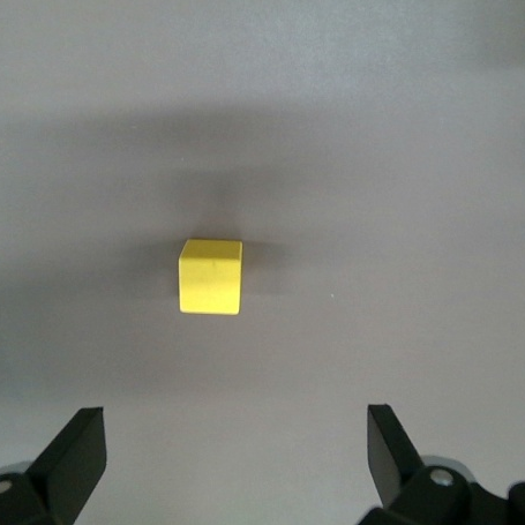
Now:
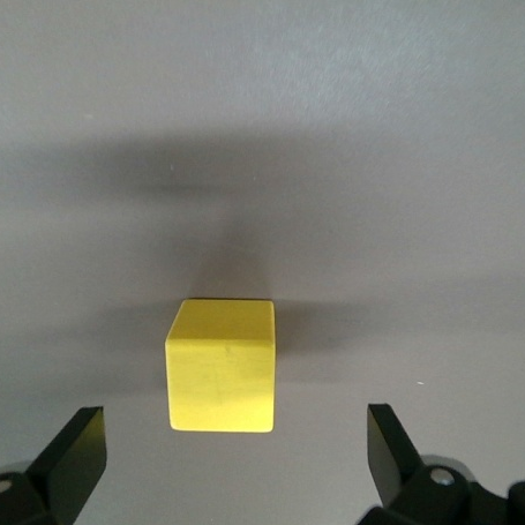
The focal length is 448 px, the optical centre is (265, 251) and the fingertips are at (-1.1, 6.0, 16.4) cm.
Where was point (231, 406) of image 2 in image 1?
[215, 299]
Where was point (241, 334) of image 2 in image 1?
[222, 254]
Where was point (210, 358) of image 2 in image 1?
[204, 268]
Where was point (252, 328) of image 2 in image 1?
[227, 252]
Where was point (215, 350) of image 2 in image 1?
[206, 263]
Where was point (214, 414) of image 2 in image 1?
[205, 303]
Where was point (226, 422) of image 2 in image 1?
[212, 308]
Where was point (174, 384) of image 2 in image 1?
[183, 285]
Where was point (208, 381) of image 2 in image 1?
[202, 283]
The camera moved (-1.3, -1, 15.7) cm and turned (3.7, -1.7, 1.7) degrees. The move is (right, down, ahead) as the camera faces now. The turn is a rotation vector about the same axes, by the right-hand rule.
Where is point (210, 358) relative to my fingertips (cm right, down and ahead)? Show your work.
In image 1: (204, 268)
Lens distortion: small
Without the rotation = (204, 268) rotated by (-3.7, 1.7, -1.7) degrees = (218, 299)
Shift in y = 299 − 358 = -59 px
Pixels from centre = 299 − 251 = 48 px
Depth = (focal length × move down − pixels from centre × move ahead) ÷ shift = (448 × (-1) − 48 × 15.7) ÷ (-59) = (-448 − 753.6) ÷ (-59) = -1201.6 ÷ (-59) = 20.4 cm
Right of the camera = (x − centre x) × depth ÷ focal length = (210 − 265) × 20.4 ÷ 448 = -2.5 cm
Down from the camera = (y − centre y) × depth ÷ focal length = (358 − 251) × 20.4 ÷ 448 = 4.9 cm
From the fingertips = (right, down, depth) − fingertips = (-2.5, 4.9, 20.4) − (-1.1, 6.0, 16.4) = (-1.4, -1.1, 4.0) cm
Between the fingers? no
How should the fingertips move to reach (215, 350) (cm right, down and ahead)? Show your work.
In image 1: (206, 263)
Lens distortion: small
Without the rotation = (206, 263) rotated by (-3.7, 1.7, -1.7) degrees = (220, 294)
Shift in y = 294 − 350 = -56 px
Pixels from centre = 294 − 251 = 43 px
Depth = (focal length × move down − pixels from centre × move ahead) ÷ shift = (448 × (-1) − 43 × 15.7) ÷ (-56) = (-448 − 675.1) ÷ (-56) = -1123.1 ÷ (-56) = 20.1 cm
Right of the camera = (x − centre x) × depth ÷ focal length = (215 − 265) × 20.1 ÷ 448 = -2.2 cm
Down from the camera = (y − centre y) × depth ÷ focal length = (350 − 251) × 20.1 ÷ 448 = 4.4 cm
From the fingertips = (right, down, depth) − fingertips = (-2.2, 4.4, 20.1) − (-1.1, 6.0, 16.4) = (-1.1, -1.6, 3.7) cm
Between the fingers? no
